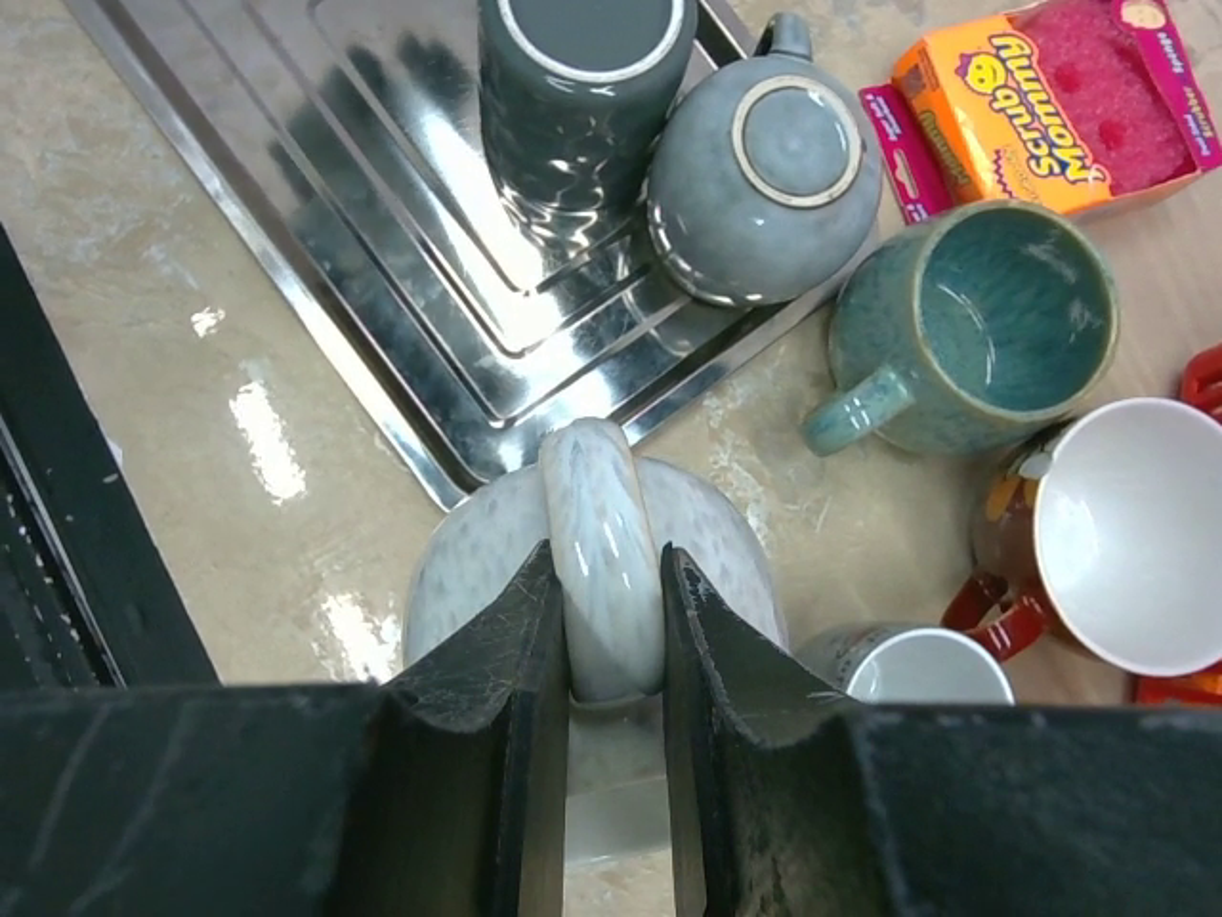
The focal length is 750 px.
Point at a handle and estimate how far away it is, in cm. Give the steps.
Pixel: (875, 400)
Endpoints: (806, 443), (903, 383)
Apparent size = √((903 - 806)² + (443 - 383)²) = 114 px
Actual size ≈ 4.6 cm
Depth = focal length × actual size / apparent size = 750 × 4.6 / 114 = 30.3 cm
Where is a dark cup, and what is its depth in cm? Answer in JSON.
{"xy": [579, 77], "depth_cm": 27.6}
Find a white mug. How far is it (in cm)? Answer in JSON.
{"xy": [842, 654], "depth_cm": 29.2}
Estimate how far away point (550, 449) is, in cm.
12.9
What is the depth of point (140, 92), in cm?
33.9
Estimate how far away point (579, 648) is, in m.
0.092
